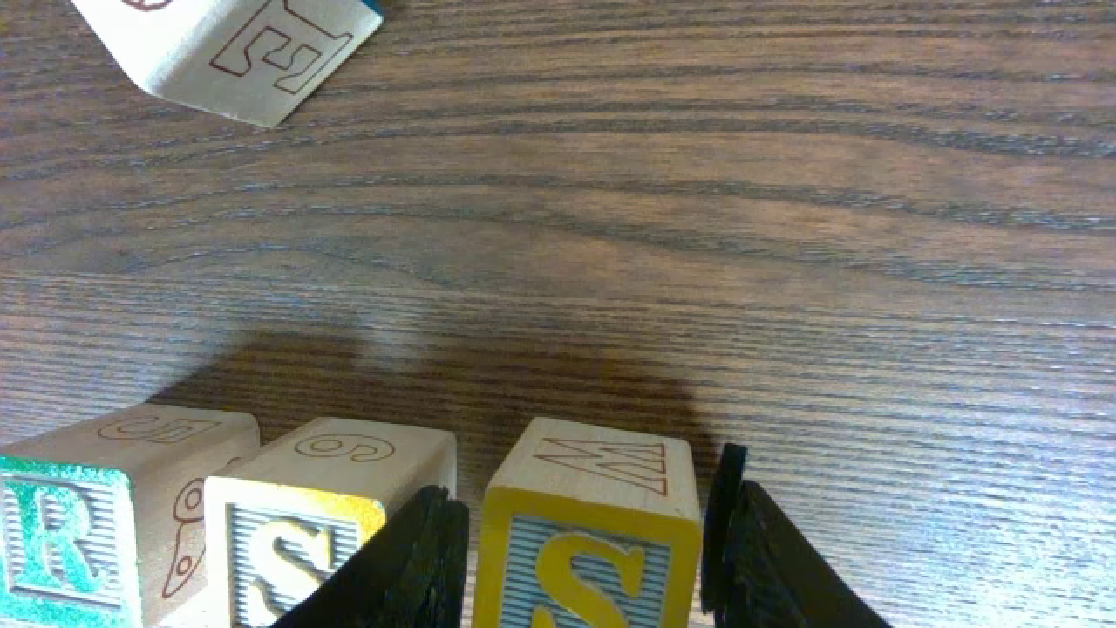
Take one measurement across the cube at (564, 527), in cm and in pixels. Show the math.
True size ≈ 3.1 cm
Edge pixels: (482, 520), (700, 540)
Size in pixels = √((700 − 482)² + (540 − 520)²) = 219 px
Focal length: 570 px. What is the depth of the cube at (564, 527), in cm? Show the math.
Depth = focal length × true size / size in pixels = 570 × 3.1 / 219 = 8.1 cm
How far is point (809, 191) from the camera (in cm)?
9.6
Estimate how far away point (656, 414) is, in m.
0.105
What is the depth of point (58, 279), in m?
0.125
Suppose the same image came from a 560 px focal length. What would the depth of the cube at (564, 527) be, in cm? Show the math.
Depth = focal length × true size / size in pixels = 560 × 3.1 / 219 = 7.9 cm
